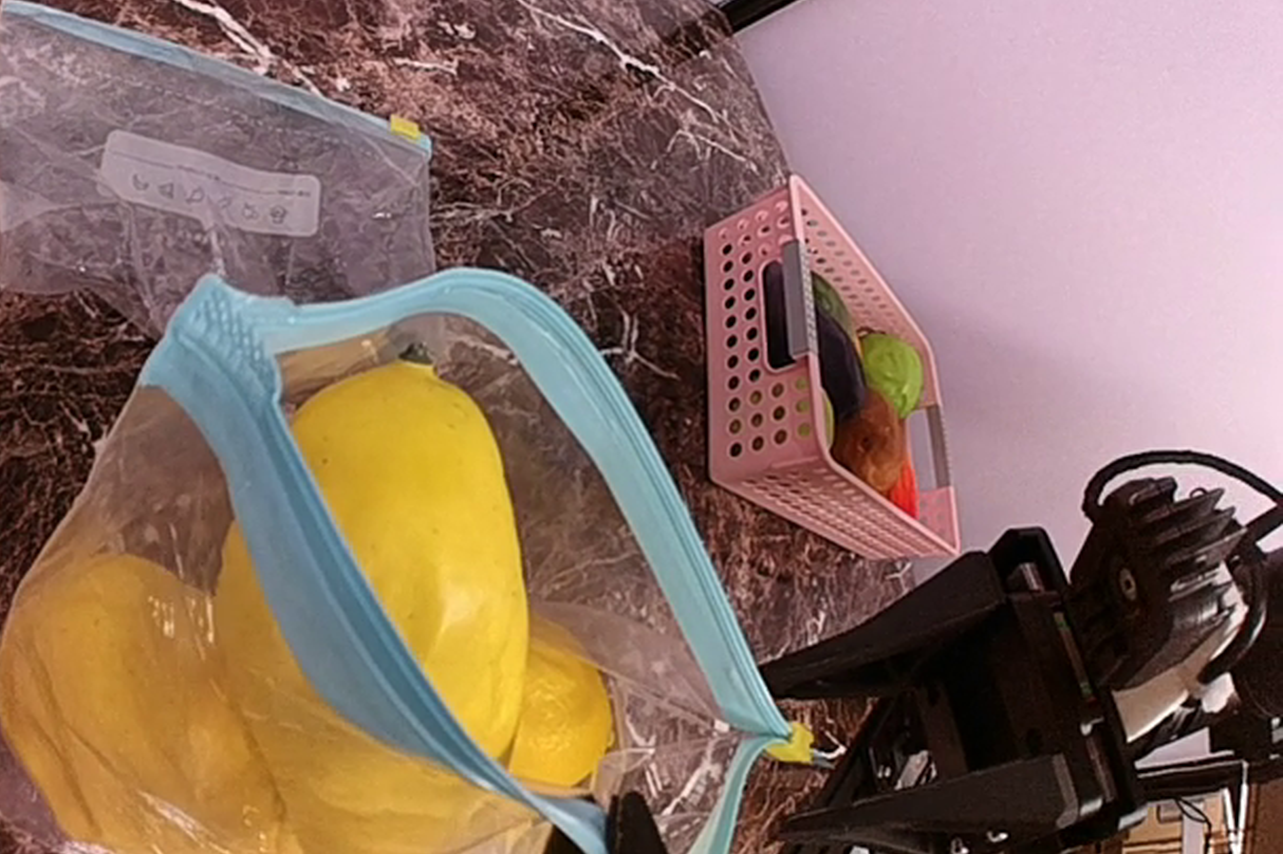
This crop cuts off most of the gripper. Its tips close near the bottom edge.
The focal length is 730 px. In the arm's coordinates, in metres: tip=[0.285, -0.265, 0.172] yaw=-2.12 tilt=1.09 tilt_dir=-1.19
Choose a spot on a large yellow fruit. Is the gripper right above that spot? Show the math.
Large yellow fruit: at (134, 747)
Where the gripper would land: (418, 794)
Error right in the picture ≈ -0.046 m
Error up in the picture ≈ 0.004 m
Picture right, in the arm's axes = (cos(yaw), sin(yaw)) = (cos(-2.12), sin(-2.12)) = (-0.522, -0.853)
Picture up, in the arm's axes = (-sin(yaw), cos(yaw)) = (0.853, -0.522)
Move = error right × picture right + error up × picture up = -0.046 × (-0.522, -0.853) + 0.004 × (0.853, -0.522) = (0.027, 0.037) m
Target = tip + move = (0.285, -0.265) + (0.027, 0.037) = (0.312, -0.228) m
Distance to move = √(0.027² + 0.037²) = 0.046 m
Lined up (within 0.02 m)? 0.046 ≥ 0.02, so no
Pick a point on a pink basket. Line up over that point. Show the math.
Pink basket: at (768, 434)
Where the gripper would land: (418, 794)
Error right in the picture ≈ 0.269 m
Error up in the picture ≈ 0.167 m
Picture right, in the arm's axes = (cos(yaw), sin(yaw)) = (cos(-2.12), sin(-2.12)) = (-0.522, -0.853)
Picture up, in the arm's axes = (-sin(yaw), cos(yaw)) = (0.853, -0.522)
Move = error right × picture right + error up × picture up = 0.269 × (-0.522, -0.853) + 0.167 × (0.853, -0.522) = (0.002, -0.317) m
Target = tip + move = (0.285, -0.265) + (0.002, -0.317) = (0.287, -0.582) m
Distance to move = √(0.002² + (-0.317)²) = 0.317 m
Lined up before moving (within 0.02 m)? 0.317 ≥ 0.02, so no
